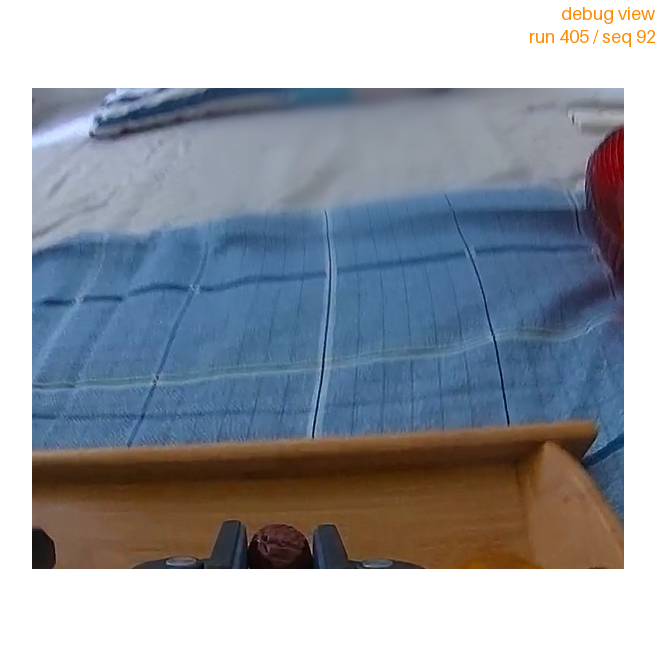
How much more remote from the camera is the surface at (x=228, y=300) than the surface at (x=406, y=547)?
Around 18.8 centimetres
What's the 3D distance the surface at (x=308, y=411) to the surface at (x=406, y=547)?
Around 11.3 centimetres
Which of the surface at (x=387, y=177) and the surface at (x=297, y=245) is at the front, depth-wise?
The surface at (x=297, y=245)
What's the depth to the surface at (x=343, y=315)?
Around 39.6 centimetres
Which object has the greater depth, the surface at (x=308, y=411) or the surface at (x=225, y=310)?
The surface at (x=225, y=310)
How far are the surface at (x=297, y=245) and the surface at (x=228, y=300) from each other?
Around 9.3 centimetres
